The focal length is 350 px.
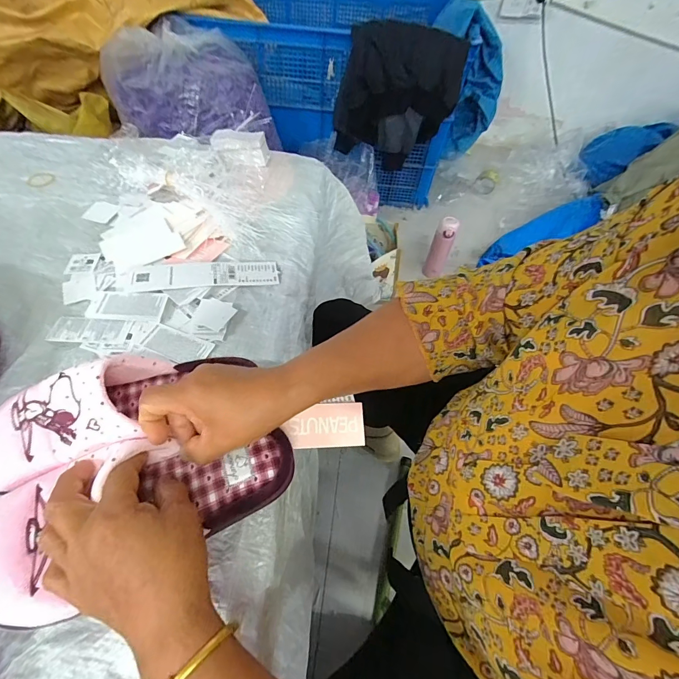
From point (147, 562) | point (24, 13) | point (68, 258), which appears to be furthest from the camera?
point (24, 13)

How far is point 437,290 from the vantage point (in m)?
0.328

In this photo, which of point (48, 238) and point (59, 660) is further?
point (48, 238)

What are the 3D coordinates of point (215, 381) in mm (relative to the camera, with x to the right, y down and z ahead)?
(-103, 35, 288)

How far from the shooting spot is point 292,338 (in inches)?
17.20

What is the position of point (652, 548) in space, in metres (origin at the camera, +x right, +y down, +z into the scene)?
(0.135, 0.091, 0.157)

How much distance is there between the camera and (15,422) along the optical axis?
30.2 centimetres

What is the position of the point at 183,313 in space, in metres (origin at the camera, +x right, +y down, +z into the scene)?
(-0.198, -0.032, 0.444)

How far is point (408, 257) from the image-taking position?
143.4 centimetres

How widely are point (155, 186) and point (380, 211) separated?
982 mm

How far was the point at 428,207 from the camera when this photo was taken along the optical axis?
145.0 cm

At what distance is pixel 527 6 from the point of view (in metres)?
1.388

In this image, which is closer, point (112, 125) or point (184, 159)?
point (184, 159)

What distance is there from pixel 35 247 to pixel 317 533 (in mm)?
744

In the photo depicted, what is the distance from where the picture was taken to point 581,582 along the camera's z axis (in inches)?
7.41

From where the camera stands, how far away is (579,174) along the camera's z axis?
1440 mm

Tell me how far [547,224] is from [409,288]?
122.8cm

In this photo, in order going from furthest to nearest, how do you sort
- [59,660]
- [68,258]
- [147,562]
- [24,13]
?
[24,13] > [68,258] > [59,660] > [147,562]

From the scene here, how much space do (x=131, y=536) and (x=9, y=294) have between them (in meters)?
0.402

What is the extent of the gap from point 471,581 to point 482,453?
9.0 cm

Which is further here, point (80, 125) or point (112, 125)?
point (112, 125)

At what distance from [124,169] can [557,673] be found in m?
0.715

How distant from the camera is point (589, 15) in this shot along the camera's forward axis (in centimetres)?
138.6
